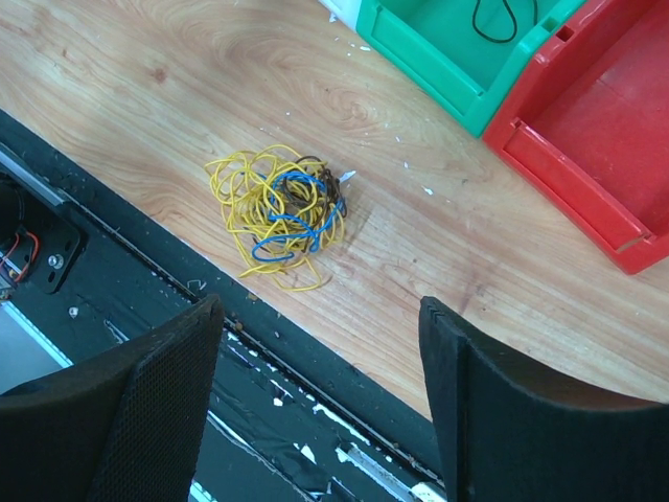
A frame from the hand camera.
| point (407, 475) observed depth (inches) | 12 |
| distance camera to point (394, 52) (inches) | 12 |
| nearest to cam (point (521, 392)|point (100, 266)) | point (521, 392) |
